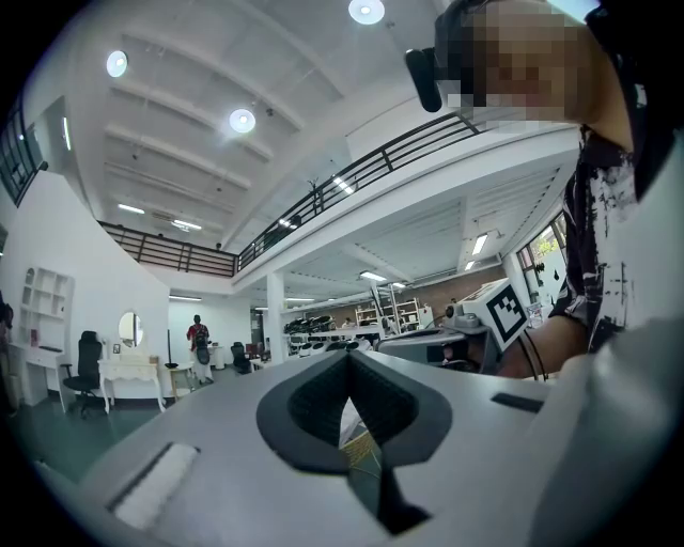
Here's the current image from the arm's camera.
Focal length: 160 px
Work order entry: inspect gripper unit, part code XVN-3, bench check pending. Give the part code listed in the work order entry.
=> The part code is XVN-3.
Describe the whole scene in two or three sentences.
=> A wide, round-edged view looks across a bright, high-ceilinged room with white walls, ceiling lights and a dark-railed upper floor. White furniture and a black office chair stand on the left, and a person in red stands further back. On the right, a person with a pixelated face is close to the camera, near a black-and-white square marker, and dark gripper jaws fill the lower middle.
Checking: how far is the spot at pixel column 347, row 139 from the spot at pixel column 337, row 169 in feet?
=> 7.9 ft
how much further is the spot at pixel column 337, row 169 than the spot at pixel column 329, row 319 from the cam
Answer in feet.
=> 8.9 ft
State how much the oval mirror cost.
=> Can't tell from the photo.
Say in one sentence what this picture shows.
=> A fisheye view over a gripper's dark jaws shows a large white room with an upper level, furniture along the wall and a person with a blurred face close to the camera.
